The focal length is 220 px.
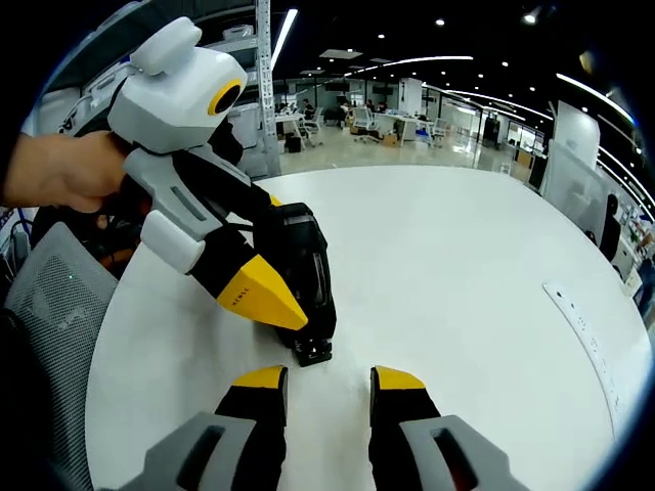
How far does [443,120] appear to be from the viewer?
3.986 m

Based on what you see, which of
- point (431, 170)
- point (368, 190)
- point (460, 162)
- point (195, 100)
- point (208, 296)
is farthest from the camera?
point (460, 162)

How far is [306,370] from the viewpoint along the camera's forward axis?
5.62 inches

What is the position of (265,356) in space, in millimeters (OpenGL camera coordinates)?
(-49, -73, -151)

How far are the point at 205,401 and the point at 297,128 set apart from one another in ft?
14.374

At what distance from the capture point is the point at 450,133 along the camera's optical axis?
4087 mm

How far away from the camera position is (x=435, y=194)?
370mm

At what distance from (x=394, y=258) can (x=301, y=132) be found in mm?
4550

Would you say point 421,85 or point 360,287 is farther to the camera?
point 421,85

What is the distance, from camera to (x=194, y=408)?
111 millimetres

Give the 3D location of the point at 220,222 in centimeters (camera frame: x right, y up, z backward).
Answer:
(-5.8, 2.1, -10.3)

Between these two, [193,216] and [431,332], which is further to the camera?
[431,332]

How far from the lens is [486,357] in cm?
13.5

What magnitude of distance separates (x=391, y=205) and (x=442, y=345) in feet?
0.788

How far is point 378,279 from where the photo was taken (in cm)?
20.8

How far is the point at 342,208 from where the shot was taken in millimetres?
321

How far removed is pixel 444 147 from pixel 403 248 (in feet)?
17.042
